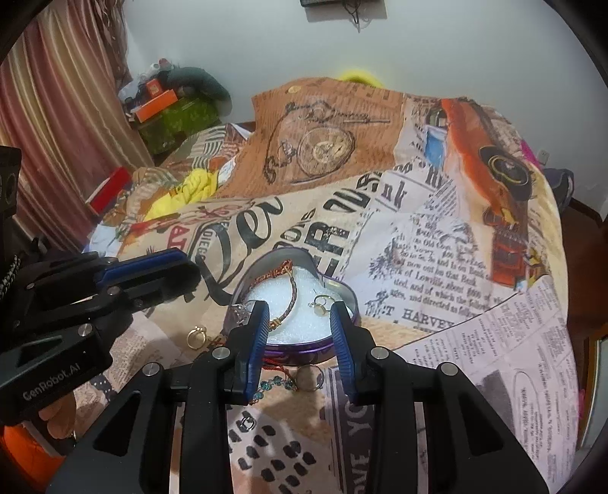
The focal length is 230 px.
At what distance from the camera does the spot at [300, 100] appear? Tell me briefly. 19.0 in from the camera.
At what distance from the camera does the spot at [153, 103] appear? Tell me briefly. Looks like 40.3 in.
please estimate depth for the spot at [461, 100]
Tell me briefly. Around 17.0 in.
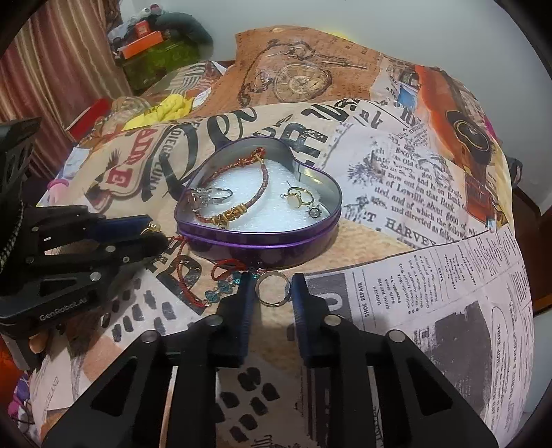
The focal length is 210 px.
At what distance from the camera does the spot at [357, 339] appear? Tell me briefly. 2.6 in from the camera.
At what distance from the camera does the spot at [239, 255] appear? Tell me briefly. Looks like 4.9 in.
please estimate depth for the spot at [230, 324]
Tell me briefly. Around 3.1 in.
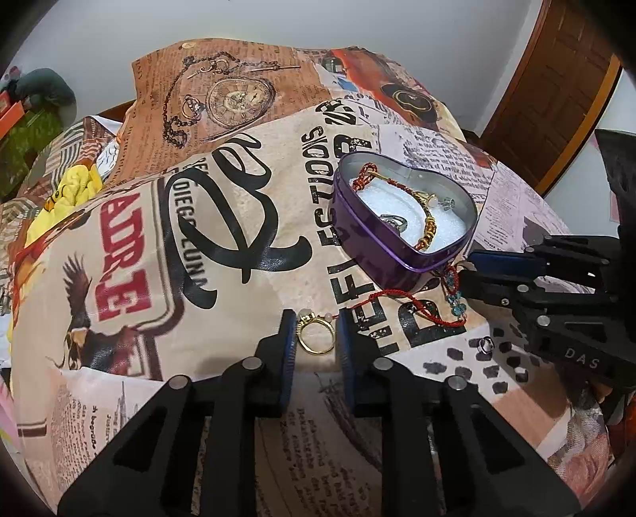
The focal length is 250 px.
At what distance from the camera does the spot at [419, 62] appear? Tell me briefly. 43.2 in from the camera.
At what distance from the camera does the spot at [194, 358] appear? Tell me briefly. Looks like 4.1 in.
please estimate depth for the spot at [309, 309]
Tell me briefly. Around 5.0 in.
